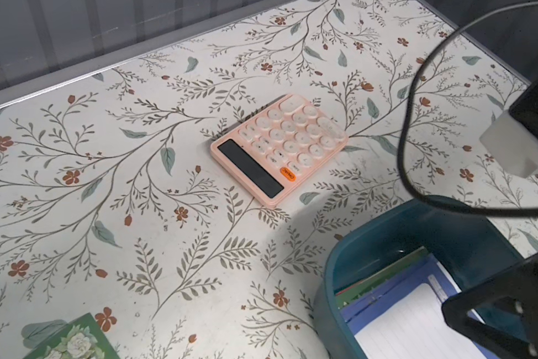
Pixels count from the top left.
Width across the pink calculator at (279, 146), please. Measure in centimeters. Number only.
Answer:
9
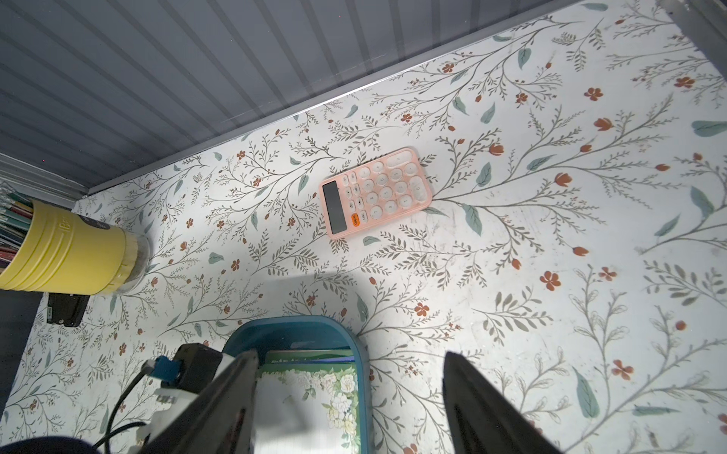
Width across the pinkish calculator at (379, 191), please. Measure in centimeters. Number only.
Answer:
9
